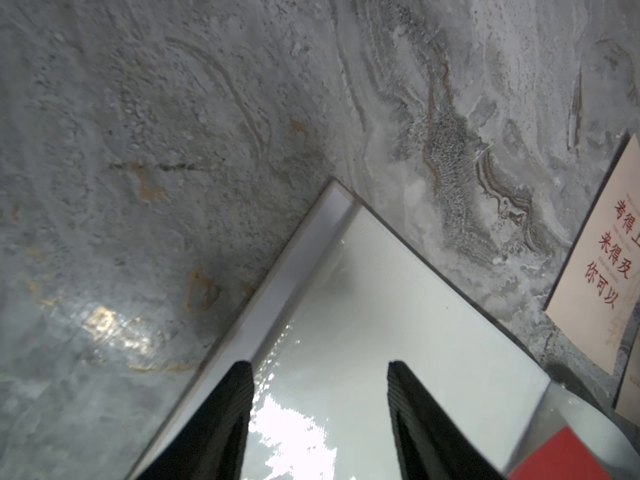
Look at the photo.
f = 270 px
pixel (543, 456) distance from viewpoint - 16.2cm
more distant: pixel (273, 356) or pixel (625, 103) - pixel (625, 103)
pixel (536, 437) range from camera - 16.5cm
3D distance between pixel (273, 356) and pixel (69, 189) - 9.2cm
measured depth of pixel (69, 189) - 9.1cm
Euclidean pixel (90, 157)–pixel (4, 158) - 2.2cm
pixel (90, 157) z distance from camera - 9.2cm
